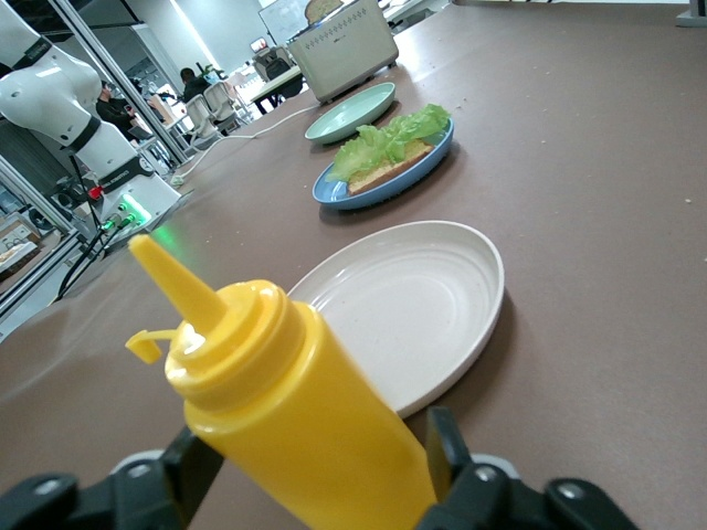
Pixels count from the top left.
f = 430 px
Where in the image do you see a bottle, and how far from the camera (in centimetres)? (298,420), 10.7 centimeters
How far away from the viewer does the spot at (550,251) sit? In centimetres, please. From the lens, the spot at (550,251) is about 29.8 centimeters away.
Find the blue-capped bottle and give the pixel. I don't see the blue-capped bottle anywhere in the frame.
